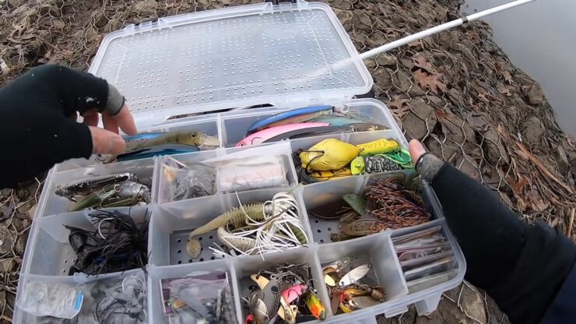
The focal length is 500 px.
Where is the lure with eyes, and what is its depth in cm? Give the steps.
Position in the image: (163, 144)
Endpoints: (99, 158), (217, 138)
Apparent size = √((217 − 99)² + (158 − 138)²) = 120 px
Actual size ≈ 11.3 cm
Depth = focal length × actual size / apparent size = 500 × 11.3 / 120 = 47.1 cm
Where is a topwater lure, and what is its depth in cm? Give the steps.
Position in the image: (326, 132)
Endpoints: (264, 141), (381, 125)
Apparent size = √((381 − 264)² + (141 − 125)²) = 118 px
Actual size ≈ 11.4 cm
Depth = focal length × actual size / apparent size = 500 × 11.4 / 118 = 48.3 cm
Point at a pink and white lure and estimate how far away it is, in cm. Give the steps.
Position in the image: (276, 132)
Endpoints: (236, 144), (329, 124)
Apparent size = √((329 − 236)² + (144 − 124)²) = 95 px
Actual size ≈ 9.1 cm
Depth = focal length × actual size / apparent size = 500 × 9.1 / 95 = 47.9 cm
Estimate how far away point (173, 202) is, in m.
0.43
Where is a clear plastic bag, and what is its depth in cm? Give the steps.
Position in the image: (251, 174)
Endpoints: (216, 177), (286, 170)
Apparent size = √((286 − 216)² + (177 − 170)²) = 70 px
Actual size ≈ 6.2 cm
Depth = focal length × actual size / apparent size = 500 × 6.2 / 70 = 44.3 cm
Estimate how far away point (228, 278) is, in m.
0.40
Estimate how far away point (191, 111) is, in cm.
48.5
